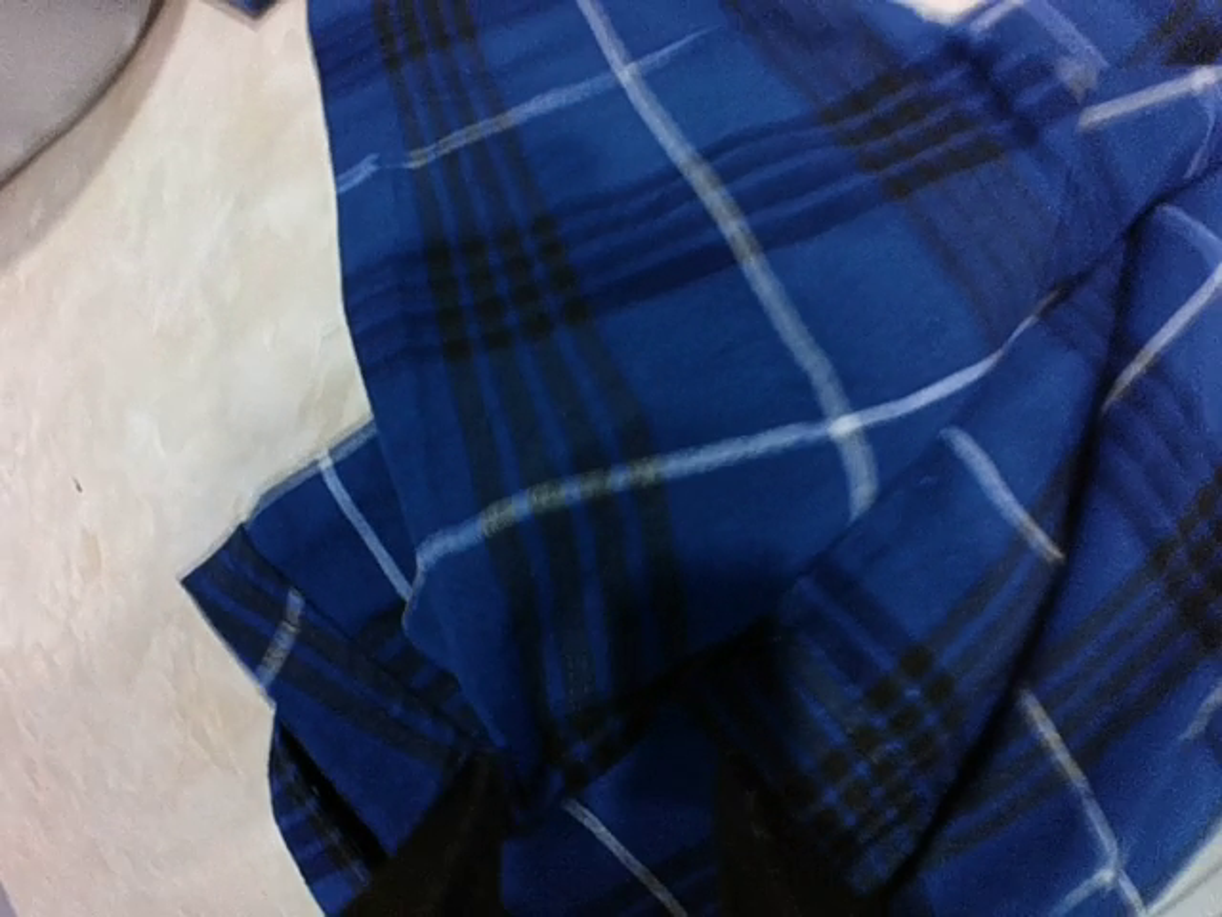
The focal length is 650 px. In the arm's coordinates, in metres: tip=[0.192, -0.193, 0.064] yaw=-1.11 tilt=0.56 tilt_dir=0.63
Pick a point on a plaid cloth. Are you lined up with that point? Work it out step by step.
Plaid cloth: pixel (787, 325)
Where the gripper would land: (627, 711)
Offset right in the image: about 0.035 m
Offset up in the image: about 0.084 m
Image right, in the arm's axes = (cos(yaw), sin(yaw)) = (cos(-1.11), sin(-1.11)) = (0.445, -0.896)
Image up, in the arm's axes = (-sin(yaw), cos(yaw)) = (0.896, 0.445)
Move = offset right * image right + offset up * image up = 0.035 * (0.445, -0.896) + 0.084 * (0.896, 0.445) = (0.091, 0.006) m
Target = tip + move = (0.192, -0.193) + (0.091, 0.006) = (0.283, -0.187) m
Length of the move = sqrt(0.091^2 + 0.006^2) = 0.091 m
Lined up (within 0.02 m)? 0.091 >= 0.02, so no
